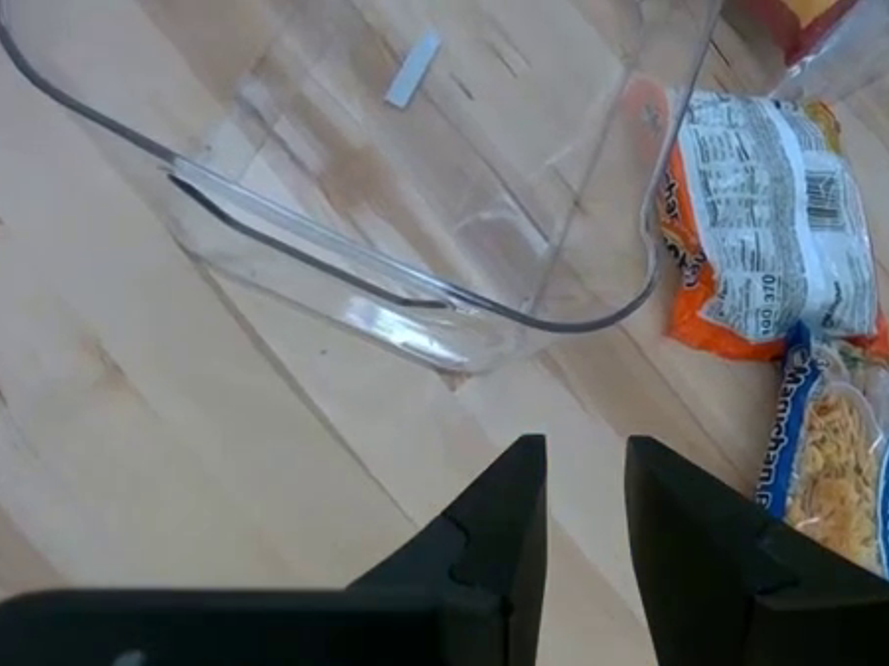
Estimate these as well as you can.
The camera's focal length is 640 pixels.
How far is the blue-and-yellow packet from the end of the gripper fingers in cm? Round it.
Approx. 21 cm.
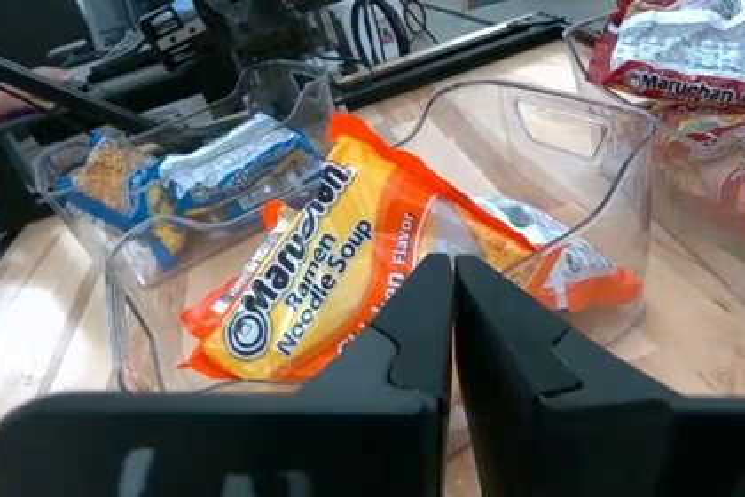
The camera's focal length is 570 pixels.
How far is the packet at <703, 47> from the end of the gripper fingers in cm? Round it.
Approx. 35 cm.
